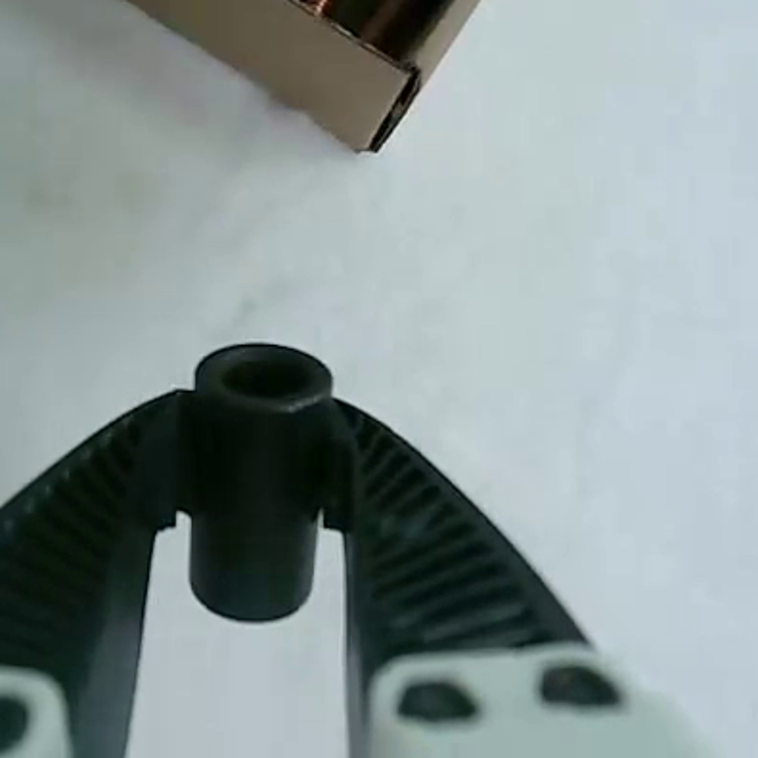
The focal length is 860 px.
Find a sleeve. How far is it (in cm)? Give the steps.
Pixel: (263, 513)
Endpoints: (260, 622), (272, 344)
Size in the image = sqrt((272 - 260)^2 + (622 - 344)^2) = 278 px
Real size: about 4.4 cm
Distance = focal length * real size / size in the image = 860 * 4.4 / 278 = 13.6 cm
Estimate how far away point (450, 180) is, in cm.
23.4
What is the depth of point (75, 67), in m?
0.228
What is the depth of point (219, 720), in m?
0.210
